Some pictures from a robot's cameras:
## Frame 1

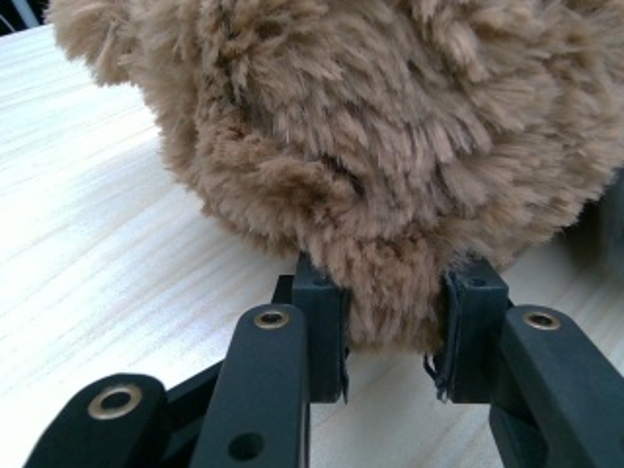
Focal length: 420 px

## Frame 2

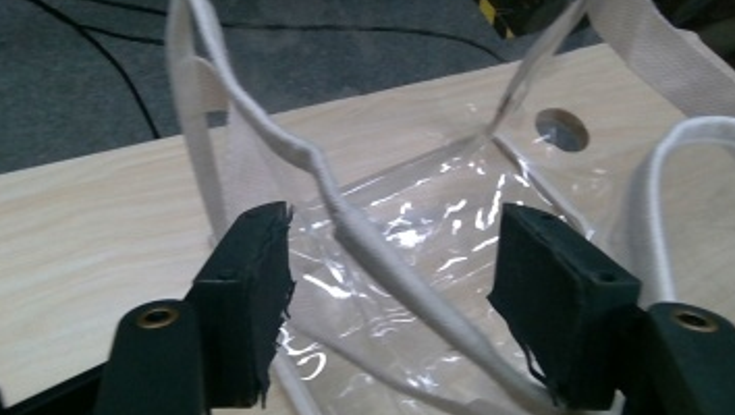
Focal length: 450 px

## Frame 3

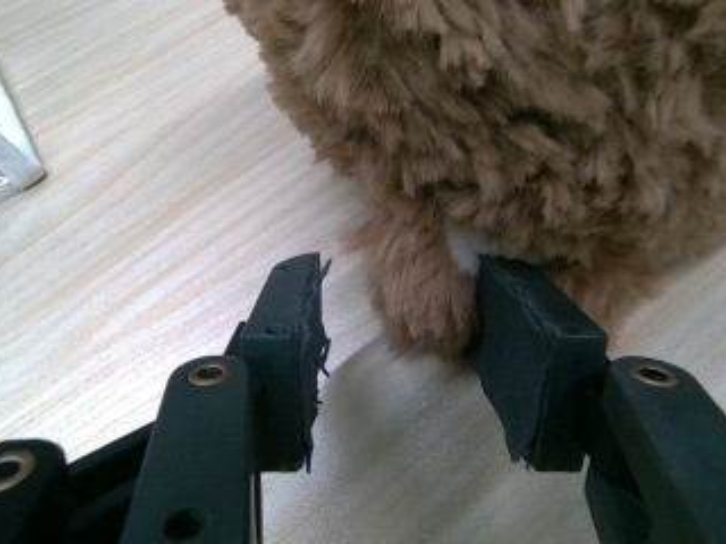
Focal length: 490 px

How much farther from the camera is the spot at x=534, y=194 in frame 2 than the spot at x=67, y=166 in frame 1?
160 mm.
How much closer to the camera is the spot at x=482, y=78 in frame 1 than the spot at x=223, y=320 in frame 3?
61 mm.
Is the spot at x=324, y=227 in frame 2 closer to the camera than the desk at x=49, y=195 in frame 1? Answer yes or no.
No.
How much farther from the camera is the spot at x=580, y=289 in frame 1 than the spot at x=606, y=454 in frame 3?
66 mm.
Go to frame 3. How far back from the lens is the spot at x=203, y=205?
155 mm.
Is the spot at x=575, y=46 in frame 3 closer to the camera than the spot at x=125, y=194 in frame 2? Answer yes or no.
Yes.
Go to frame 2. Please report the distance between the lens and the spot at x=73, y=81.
1124 mm.
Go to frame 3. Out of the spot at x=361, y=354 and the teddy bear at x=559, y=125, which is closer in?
The teddy bear at x=559, y=125.
